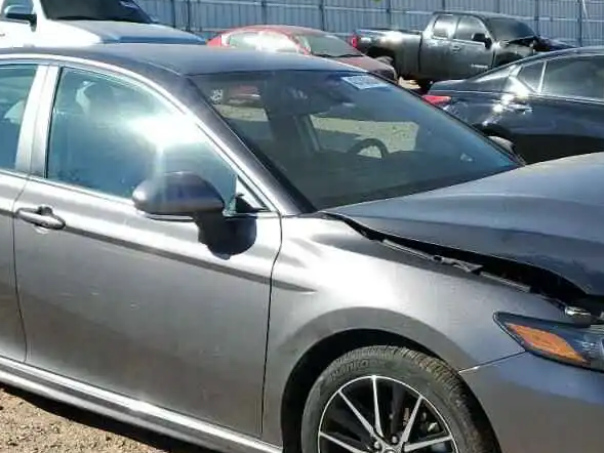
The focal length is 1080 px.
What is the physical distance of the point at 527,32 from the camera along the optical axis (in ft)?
72.5

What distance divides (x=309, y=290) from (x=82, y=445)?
1.51 m

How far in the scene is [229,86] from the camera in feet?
13.6

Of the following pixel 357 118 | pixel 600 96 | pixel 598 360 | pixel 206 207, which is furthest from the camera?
pixel 600 96

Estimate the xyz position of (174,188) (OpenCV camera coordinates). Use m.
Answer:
(-0.41, -0.12, 3.55)

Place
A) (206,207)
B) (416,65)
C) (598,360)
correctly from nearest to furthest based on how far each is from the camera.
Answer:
1. (598,360)
2. (206,207)
3. (416,65)

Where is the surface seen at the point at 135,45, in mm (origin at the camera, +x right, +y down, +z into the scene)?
(-694, -755, 4596)

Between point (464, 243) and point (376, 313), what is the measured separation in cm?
34

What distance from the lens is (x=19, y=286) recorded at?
14.0 ft

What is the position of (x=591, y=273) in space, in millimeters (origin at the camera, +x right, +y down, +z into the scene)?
(843, 136, 3111)

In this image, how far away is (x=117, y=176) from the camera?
4055 millimetres

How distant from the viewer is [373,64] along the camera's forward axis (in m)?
18.1

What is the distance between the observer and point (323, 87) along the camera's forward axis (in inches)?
176

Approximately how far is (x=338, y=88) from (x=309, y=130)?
1.39ft

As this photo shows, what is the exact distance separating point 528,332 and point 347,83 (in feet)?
6.09

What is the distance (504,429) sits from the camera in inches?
121

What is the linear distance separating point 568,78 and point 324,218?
6.23 m

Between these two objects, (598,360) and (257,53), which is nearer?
(598,360)

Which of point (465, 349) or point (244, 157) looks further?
point (244, 157)

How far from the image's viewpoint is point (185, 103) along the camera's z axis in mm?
3989

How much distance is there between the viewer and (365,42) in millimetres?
22308

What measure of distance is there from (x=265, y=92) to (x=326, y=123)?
0.89ft
